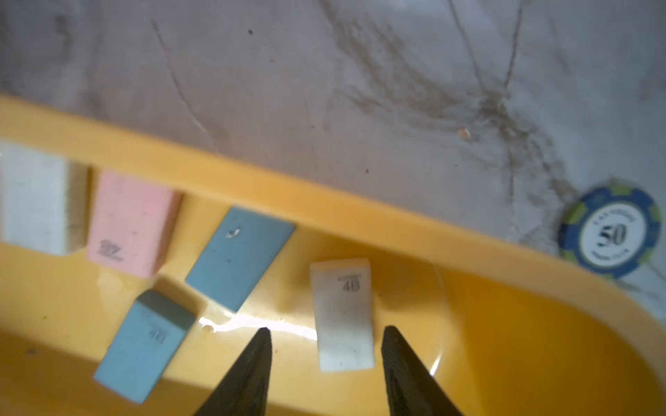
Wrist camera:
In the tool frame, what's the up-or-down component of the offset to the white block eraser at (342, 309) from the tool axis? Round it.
up: 0.01 meters
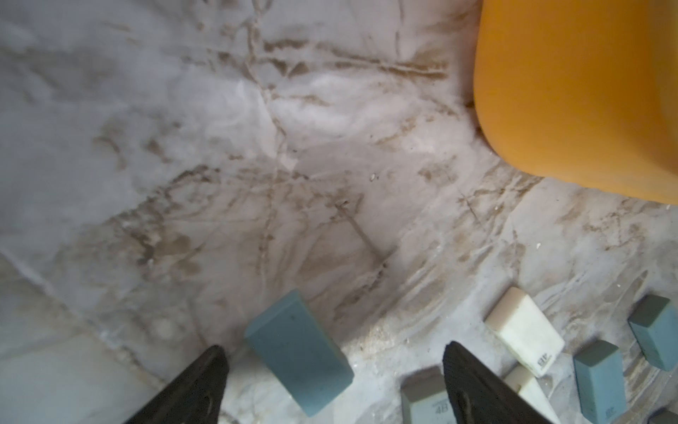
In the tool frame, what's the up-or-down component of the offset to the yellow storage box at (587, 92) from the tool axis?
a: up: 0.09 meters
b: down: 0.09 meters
a
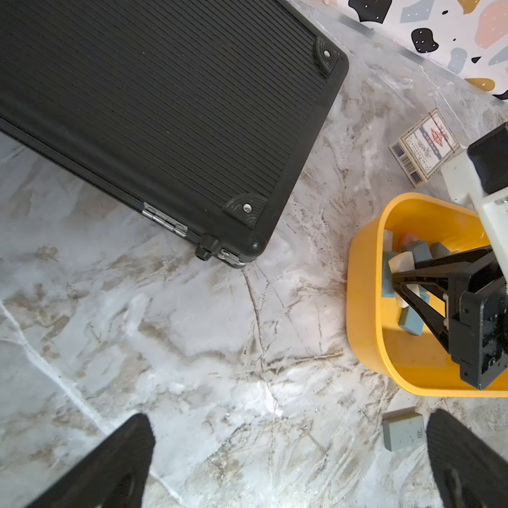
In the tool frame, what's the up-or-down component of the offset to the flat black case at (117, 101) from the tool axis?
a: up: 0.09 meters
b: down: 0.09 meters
a
